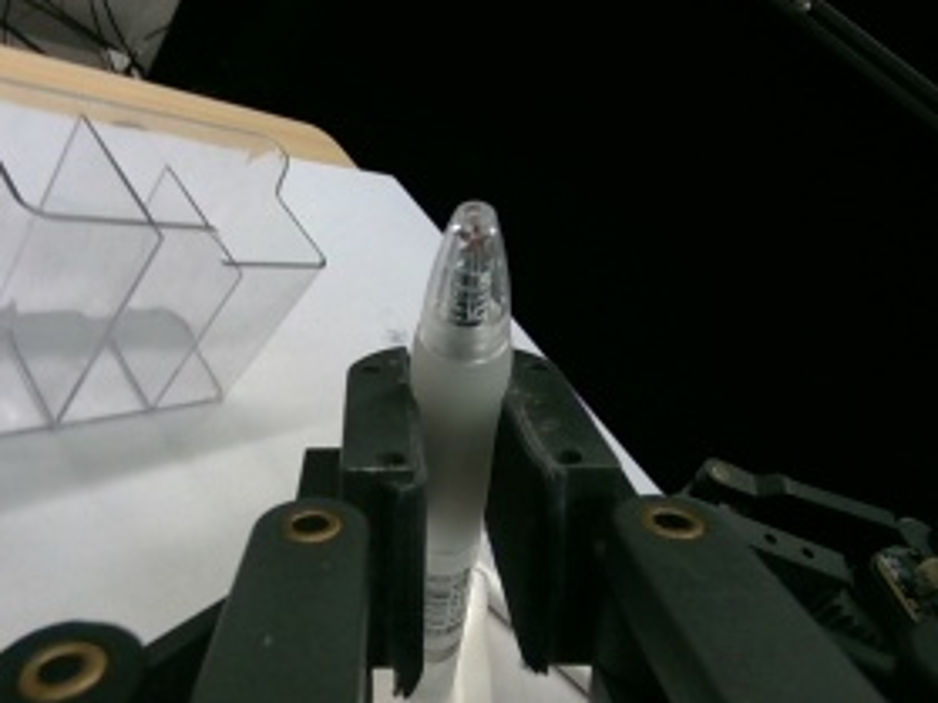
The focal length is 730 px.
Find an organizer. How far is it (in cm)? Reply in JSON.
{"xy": [105, 264], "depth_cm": 21.2}
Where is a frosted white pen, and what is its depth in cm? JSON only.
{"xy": [462, 354], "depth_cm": 9.1}
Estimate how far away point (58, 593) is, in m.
0.227
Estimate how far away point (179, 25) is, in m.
1.444
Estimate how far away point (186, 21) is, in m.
1.435
